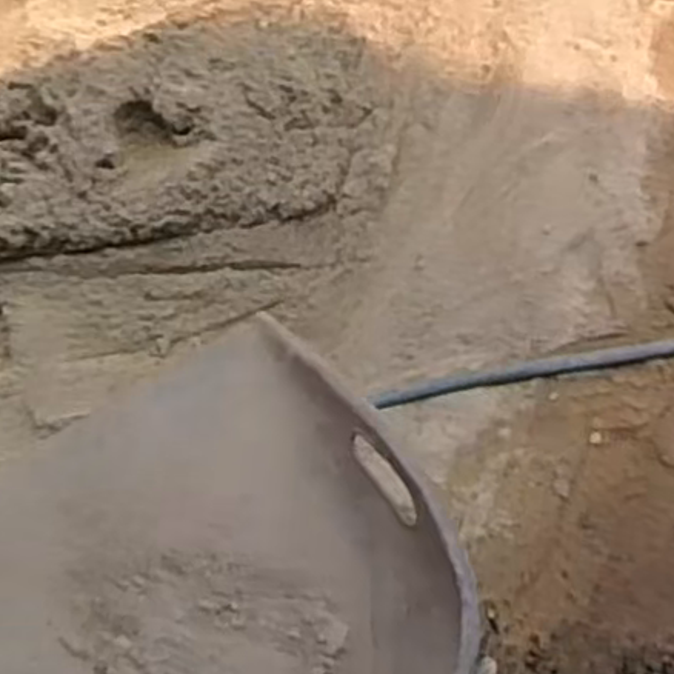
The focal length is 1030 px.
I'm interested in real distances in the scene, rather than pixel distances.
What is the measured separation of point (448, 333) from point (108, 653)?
0.867 m

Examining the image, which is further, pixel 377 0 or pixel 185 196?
pixel 377 0

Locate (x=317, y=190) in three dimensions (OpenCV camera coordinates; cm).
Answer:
(-2.7, -19.6, 140.7)

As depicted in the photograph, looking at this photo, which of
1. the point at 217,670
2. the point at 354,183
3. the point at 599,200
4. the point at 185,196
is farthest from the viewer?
the point at 599,200

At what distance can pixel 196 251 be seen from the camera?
135.8 centimetres

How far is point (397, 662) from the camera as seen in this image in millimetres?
767

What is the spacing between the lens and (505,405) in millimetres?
1523

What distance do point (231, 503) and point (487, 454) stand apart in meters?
0.718

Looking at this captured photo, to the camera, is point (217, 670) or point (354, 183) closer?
point (217, 670)

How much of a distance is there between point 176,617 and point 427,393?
29.14 inches

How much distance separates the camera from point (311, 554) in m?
0.823

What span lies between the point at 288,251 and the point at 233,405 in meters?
0.584

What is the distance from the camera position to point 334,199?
4.704ft

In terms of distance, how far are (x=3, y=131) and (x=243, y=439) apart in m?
0.667

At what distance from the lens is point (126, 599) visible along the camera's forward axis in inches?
31.33

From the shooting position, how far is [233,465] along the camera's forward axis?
2.757 feet

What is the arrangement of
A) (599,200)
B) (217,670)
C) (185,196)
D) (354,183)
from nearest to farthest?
(217,670), (185,196), (354,183), (599,200)

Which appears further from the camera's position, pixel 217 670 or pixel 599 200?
pixel 599 200

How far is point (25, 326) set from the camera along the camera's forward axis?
1325mm

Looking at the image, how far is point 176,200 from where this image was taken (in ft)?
4.336

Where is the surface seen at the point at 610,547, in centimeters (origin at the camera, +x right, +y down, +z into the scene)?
(39.4, 30.5, 150.5)

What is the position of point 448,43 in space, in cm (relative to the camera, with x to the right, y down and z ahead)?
(16.4, -43.4, 160.0)

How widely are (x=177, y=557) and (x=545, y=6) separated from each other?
4.082 feet
